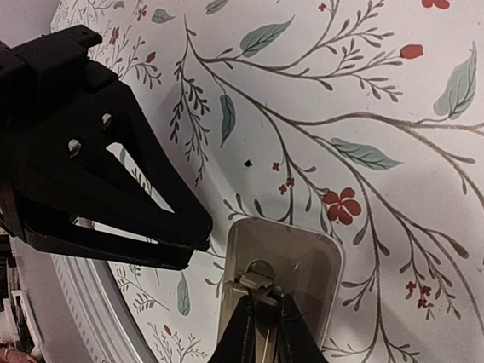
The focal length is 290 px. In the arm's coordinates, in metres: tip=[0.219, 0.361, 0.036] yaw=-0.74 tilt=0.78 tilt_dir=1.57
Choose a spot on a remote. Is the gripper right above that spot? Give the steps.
Remote: pixel (319, 248)
Going straight down, the gripper lands at: (265, 305)
Offset right in the image ≈ 0.014 m
Offset up in the image ≈ 0.019 m
Image right, in the arm's axes = (cos(yaw), sin(yaw)) = (cos(-0.74), sin(-0.74)) = (0.738, -0.674)
Image up, in the arm's axes = (-sin(yaw), cos(yaw)) = (0.674, 0.738)
Move = offset right · image right + offset up · image up = 0.014 · (0.738, -0.674) + 0.019 · (0.674, 0.738) = (0.023, 0.005) m
Target = tip + move = (0.219, 0.361) + (0.023, 0.005) = (0.242, 0.366) m
Distance to move = √(0.023² + 0.005²) = 0.024 m
Lined up (within 0.02 m)? 0.024 ≥ 0.02, so no
